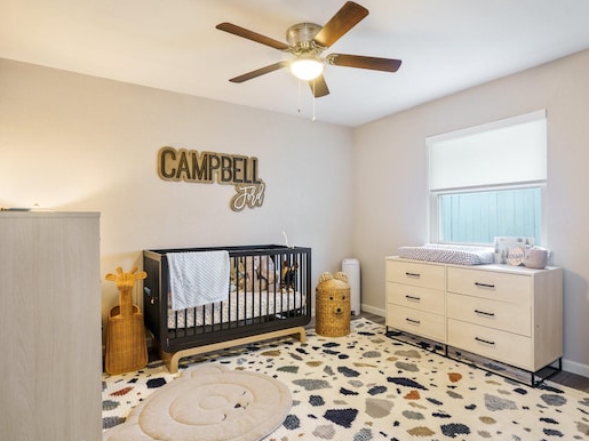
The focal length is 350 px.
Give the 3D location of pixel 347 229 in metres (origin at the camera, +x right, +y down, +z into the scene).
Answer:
(0.69, 0.11, 4.49)

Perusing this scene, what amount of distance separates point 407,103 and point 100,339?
3.39 m

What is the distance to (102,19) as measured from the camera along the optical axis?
2171 millimetres

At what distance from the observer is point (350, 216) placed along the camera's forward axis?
4529 mm

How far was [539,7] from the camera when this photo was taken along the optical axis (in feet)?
6.26

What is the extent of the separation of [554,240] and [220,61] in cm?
292

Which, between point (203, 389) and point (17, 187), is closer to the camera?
point (203, 389)

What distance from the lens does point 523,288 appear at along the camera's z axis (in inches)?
91.2

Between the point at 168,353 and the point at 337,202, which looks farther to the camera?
the point at 337,202

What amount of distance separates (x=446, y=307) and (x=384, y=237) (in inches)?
53.5

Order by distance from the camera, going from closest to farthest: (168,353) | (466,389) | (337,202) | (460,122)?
(466,389) → (168,353) → (460,122) → (337,202)

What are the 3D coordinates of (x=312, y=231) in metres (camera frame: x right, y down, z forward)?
(0.23, 0.13, 4.21)

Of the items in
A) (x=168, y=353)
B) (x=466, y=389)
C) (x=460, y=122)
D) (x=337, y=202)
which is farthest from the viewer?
(x=337, y=202)

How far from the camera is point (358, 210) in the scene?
176 inches

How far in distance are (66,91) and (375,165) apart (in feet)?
10.2

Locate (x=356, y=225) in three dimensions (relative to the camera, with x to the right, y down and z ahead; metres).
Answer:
(0.82, 0.07, 4.50)

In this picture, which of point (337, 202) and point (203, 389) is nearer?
point (203, 389)

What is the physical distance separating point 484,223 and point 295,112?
7.60 feet

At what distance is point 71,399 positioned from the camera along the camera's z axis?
1.19 m

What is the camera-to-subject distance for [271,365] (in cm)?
276

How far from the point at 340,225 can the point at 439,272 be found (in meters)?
1.71

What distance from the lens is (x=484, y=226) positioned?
314 centimetres

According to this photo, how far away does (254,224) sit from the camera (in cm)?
381
